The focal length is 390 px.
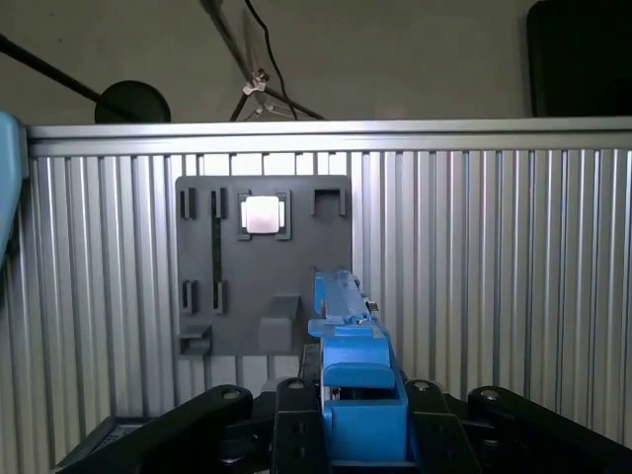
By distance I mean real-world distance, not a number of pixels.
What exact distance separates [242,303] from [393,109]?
101.5 cm

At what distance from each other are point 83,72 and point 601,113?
1.667 metres

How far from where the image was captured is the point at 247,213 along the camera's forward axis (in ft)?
1.478

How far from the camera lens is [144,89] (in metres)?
1.249

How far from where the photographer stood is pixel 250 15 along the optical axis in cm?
126.1

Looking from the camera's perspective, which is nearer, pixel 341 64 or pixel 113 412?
pixel 113 412

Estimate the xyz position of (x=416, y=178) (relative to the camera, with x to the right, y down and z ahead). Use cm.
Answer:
(12.2, -7.8, 47.2)

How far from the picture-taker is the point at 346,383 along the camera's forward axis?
111mm

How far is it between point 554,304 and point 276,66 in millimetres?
1101

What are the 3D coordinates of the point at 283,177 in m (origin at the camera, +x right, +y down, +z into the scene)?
(-0.037, -0.077, 0.461)

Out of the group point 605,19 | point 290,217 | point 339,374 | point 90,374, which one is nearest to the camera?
point 339,374

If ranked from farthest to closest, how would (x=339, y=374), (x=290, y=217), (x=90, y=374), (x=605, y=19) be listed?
(x=605, y=19) → (x=90, y=374) → (x=290, y=217) → (x=339, y=374)

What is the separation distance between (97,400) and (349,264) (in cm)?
35.9

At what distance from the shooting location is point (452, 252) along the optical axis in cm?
47.4

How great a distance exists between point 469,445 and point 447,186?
423 mm

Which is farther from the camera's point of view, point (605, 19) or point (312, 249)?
point (605, 19)

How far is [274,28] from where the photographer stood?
1.264m

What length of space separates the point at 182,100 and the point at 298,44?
421 millimetres

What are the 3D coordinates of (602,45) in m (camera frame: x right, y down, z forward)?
(0.890, -0.609, 1.197)

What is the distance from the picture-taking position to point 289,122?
468 millimetres

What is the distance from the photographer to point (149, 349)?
1.583 ft

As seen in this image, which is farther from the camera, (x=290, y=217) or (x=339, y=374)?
(x=290, y=217)

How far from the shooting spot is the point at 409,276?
475 millimetres
